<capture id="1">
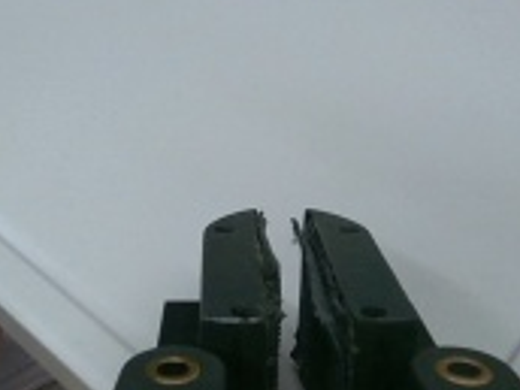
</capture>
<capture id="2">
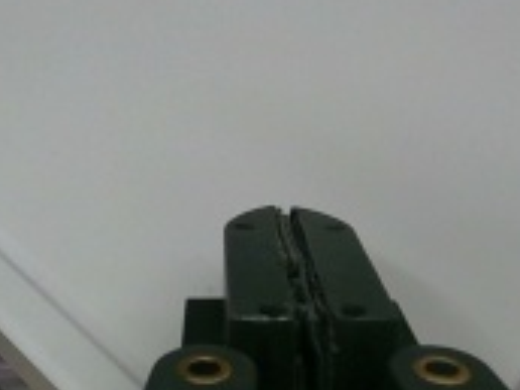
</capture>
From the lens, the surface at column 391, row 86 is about 15.4 centimetres away.
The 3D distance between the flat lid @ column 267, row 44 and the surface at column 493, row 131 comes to 5.7 centimetres.
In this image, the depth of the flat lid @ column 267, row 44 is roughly 16.4 centimetres.
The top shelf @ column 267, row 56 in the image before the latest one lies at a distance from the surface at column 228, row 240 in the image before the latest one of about 8.3 centimetres.
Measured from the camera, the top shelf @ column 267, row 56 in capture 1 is 16.5 centimetres away.
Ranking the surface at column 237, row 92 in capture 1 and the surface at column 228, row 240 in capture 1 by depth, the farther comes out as the surface at column 237, row 92 in capture 1.
